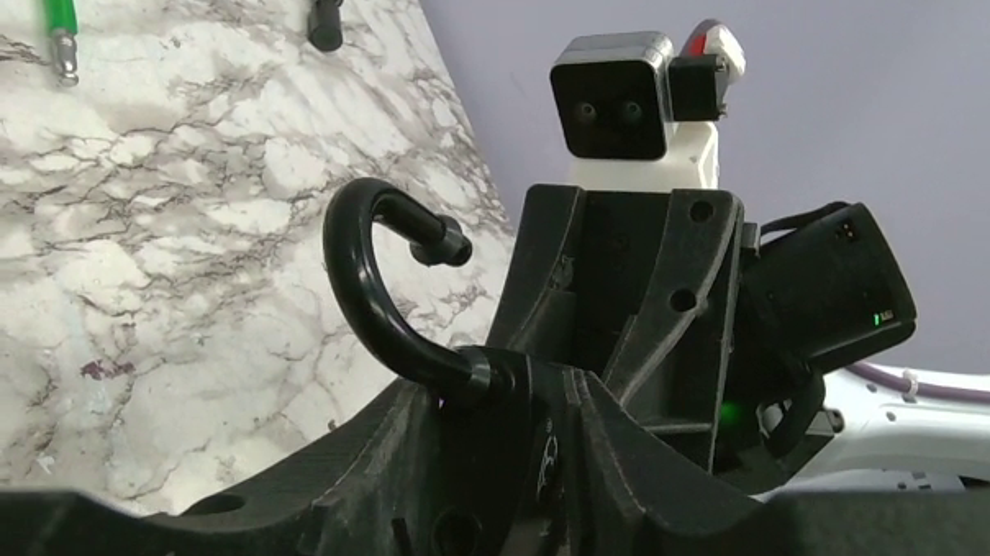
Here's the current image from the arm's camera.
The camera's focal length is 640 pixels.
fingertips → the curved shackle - 0.021 metres
